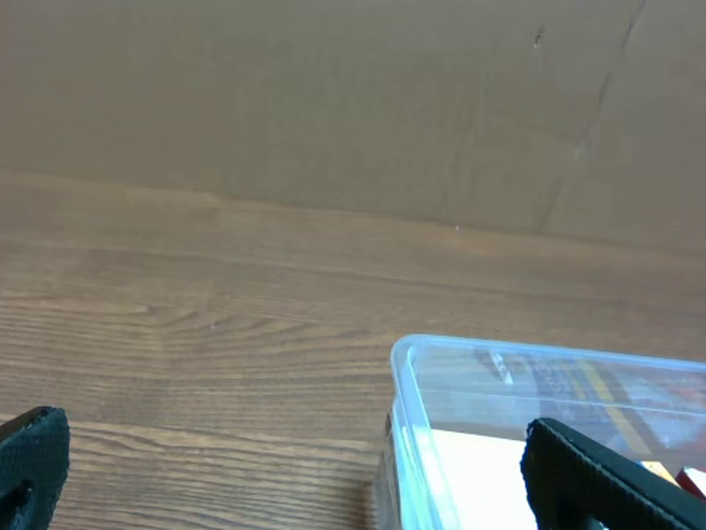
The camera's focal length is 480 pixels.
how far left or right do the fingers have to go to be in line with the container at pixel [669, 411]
The lateral move that lines the hand up with the container at pixel [669, 411] is 209 mm right.

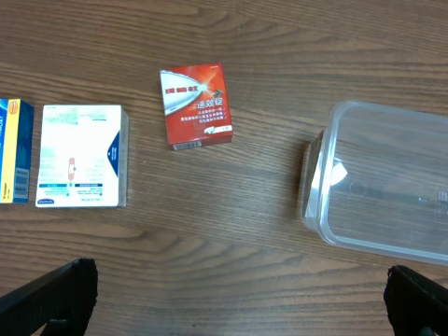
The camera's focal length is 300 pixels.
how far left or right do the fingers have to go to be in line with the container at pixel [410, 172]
The lateral move that lines the hand up with the container at pixel [410, 172] is 212 mm right.

